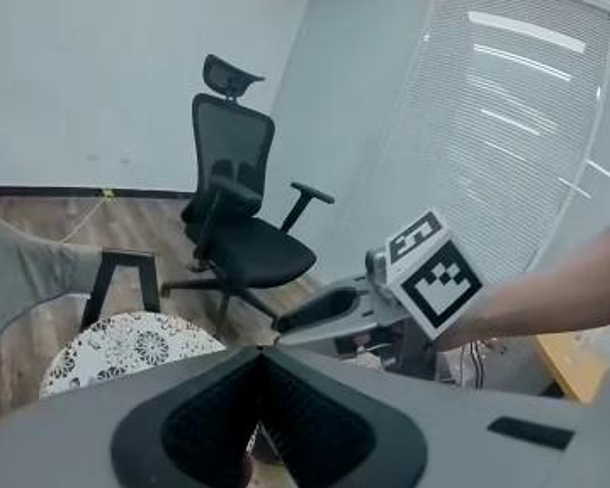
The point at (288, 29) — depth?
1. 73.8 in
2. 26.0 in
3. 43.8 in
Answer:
1
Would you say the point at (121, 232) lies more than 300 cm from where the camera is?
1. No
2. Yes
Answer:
1
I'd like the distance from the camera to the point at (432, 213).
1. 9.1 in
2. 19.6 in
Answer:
1
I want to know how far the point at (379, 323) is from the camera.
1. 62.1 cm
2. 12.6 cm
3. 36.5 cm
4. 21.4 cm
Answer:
4
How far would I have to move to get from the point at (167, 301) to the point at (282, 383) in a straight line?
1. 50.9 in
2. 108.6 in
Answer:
1
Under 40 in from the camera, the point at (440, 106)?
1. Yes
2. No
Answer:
2
